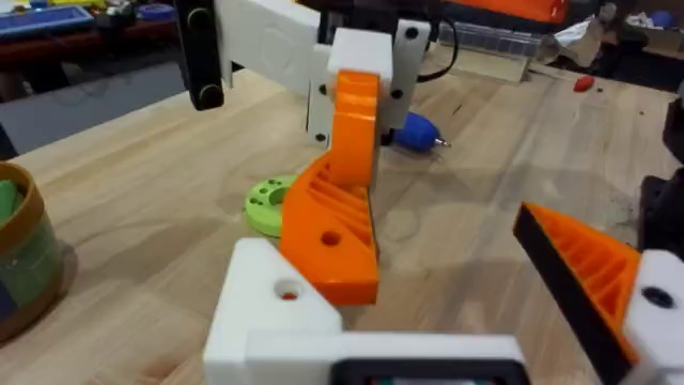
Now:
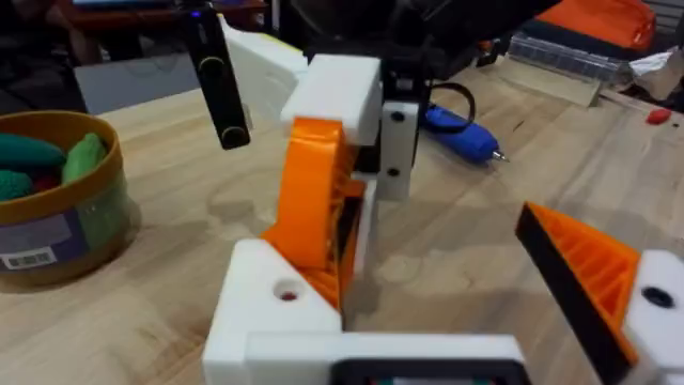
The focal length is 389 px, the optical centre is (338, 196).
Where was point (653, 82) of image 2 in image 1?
[576, 51]
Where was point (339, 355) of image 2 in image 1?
on the gripper
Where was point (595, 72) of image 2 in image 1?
[522, 48]
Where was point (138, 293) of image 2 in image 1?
[82, 344]
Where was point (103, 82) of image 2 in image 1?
[28, 117]
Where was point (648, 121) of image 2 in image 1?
[575, 89]
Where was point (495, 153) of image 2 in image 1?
[437, 140]
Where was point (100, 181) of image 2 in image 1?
[19, 231]
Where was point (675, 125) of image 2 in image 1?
[600, 90]
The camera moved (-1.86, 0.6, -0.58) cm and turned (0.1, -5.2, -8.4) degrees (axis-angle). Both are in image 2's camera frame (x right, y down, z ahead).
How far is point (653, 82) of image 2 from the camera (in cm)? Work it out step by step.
Same point in image 1: (576, 51)
Lens distortion: small
Without the rotation = (576, 51) rotated by (-0.1, 5.2, 8.4) degrees = (648, 84)
Parallax in x = 648 - 653 = -5 px, too small to triangulate
Depth ~ 118.5 cm
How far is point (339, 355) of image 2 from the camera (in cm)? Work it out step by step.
Same point in image 1: it moves with the camera, so can't triangulate
Depth ~ 11.3 cm
